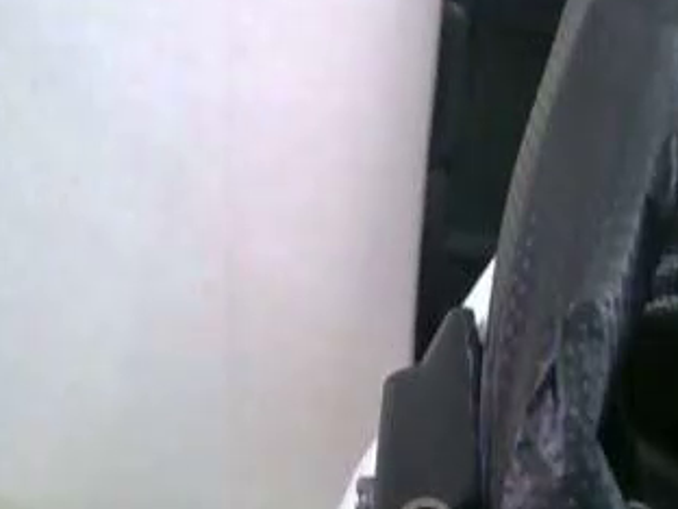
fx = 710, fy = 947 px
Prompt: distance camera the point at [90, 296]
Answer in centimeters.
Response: 43.9

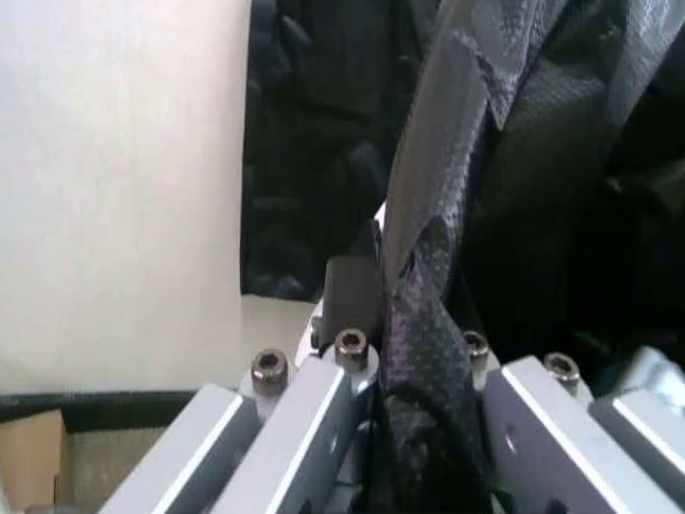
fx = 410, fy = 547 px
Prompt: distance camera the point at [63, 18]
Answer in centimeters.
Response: 35.6

